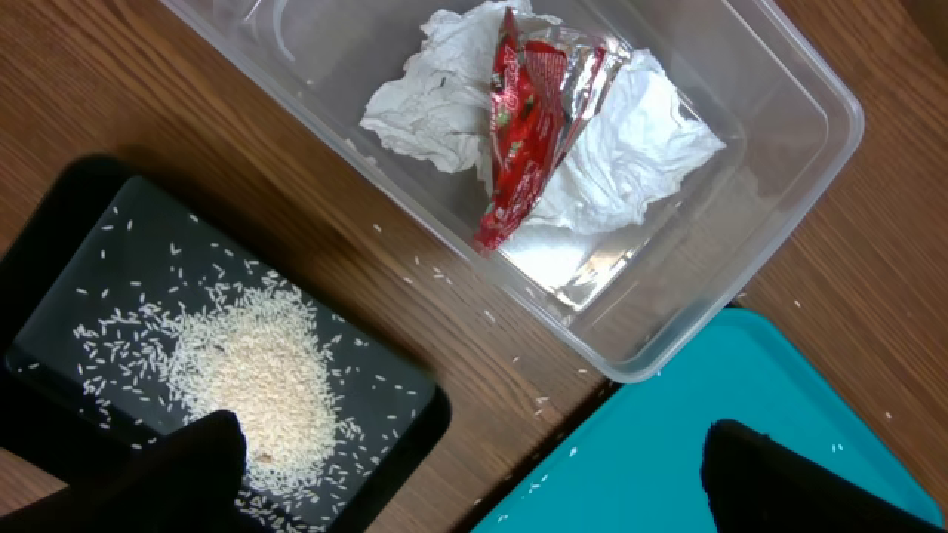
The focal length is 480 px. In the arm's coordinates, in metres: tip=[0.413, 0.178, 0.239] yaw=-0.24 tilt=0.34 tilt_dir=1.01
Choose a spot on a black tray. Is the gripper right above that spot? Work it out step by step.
Black tray: pixel (99, 197)
Going straight down, the gripper lands at: (435, 268)
Error right in the picture ≈ -0.213 m
Error up in the picture ≈ 0.046 m
Picture right, in the arm's axes = (cos(yaw), sin(yaw)) = (cos(-0.24), sin(-0.24)) = (0.971, -0.238)
Picture up, in the arm's axes = (-sin(yaw), cos(yaw)) = (0.238, 0.971)
Move = error right * picture right + error up * picture up = -0.213 * (0.971, -0.238) + 0.046 * (0.238, 0.971) = (-0.196, 0.095) m
Goal = tip + move = (0.413, 0.178) + (-0.196, 0.095) = (0.217, 0.273) m
Length of the move = sqrt((-0.196)^2 + 0.095^2) = 0.218 m
Lined up (within 0.02 m)? 0.218 >= 0.02, so no
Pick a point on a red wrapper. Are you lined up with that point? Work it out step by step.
Red wrapper: pixel (557, 65)
Going straight down, the gripper lands at: (435, 268)
Error right in the picture ≈ 0.059 m
Error up in the picture ≈ 0.114 m
Picture right, in the arm's axes = (cos(yaw), sin(yaw)) = (cos(-0.24), sin(-0.24)) = (0.971, -0.238)
Picture up, in the arm's axes = (-sin(yaw), cos(yaw)) = (0.238, 0.971)
Move = error right * picture right + error up * picture up = 0.059 * (0.971, -0.238) + 0.114 * (0.238, 0.971) = (0.084, 0.097) m
Goal = tip + move = (0.413, 0.178) + (0.084, 0.097) = (0.497, 0.275) m
Length of the move = sqrt(0.084^2 + 0.097^2) = 0.128 m
Lined up (within 0.02 m)? 0.128 >= 0.02, so no
